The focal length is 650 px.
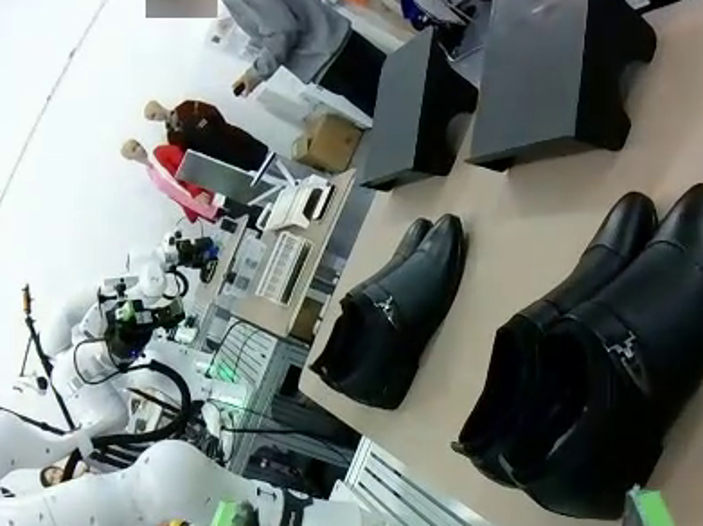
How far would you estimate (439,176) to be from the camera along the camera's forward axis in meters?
1.029

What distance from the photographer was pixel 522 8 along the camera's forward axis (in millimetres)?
738

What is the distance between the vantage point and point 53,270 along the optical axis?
4484 mm

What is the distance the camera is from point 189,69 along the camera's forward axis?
195.12 inches

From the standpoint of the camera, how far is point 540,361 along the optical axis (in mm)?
451

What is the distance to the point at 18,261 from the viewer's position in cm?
437.8

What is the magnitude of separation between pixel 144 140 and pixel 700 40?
470.9cm

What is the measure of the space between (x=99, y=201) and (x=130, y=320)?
3883mm

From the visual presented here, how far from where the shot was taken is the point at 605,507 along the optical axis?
1.350ft

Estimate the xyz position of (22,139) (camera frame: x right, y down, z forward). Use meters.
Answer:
(-2.471, -0.976, 4.424)

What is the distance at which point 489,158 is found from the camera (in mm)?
763

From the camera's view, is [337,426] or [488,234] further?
[337,426]

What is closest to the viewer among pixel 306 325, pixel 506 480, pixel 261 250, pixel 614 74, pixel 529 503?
pixel 506 480

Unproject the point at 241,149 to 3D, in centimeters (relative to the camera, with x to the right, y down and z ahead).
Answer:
(-89.6, -92.7, 521.4)

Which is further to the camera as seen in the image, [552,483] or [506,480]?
[506,480]

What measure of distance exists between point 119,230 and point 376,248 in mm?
4023

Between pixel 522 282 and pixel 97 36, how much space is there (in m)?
4.850

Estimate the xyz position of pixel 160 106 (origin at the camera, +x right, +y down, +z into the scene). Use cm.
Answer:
(-148.1, -122.6, 482.7)

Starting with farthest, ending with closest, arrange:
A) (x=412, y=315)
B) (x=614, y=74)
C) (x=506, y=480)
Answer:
1. (x=412, y=315)
2. (x=614, y=74)
3. (x=506, y=480)

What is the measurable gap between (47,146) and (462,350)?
15.064 feet

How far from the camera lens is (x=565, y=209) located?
0.675 m

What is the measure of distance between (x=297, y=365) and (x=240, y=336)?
593 mm

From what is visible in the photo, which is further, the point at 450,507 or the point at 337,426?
the point at 337,426
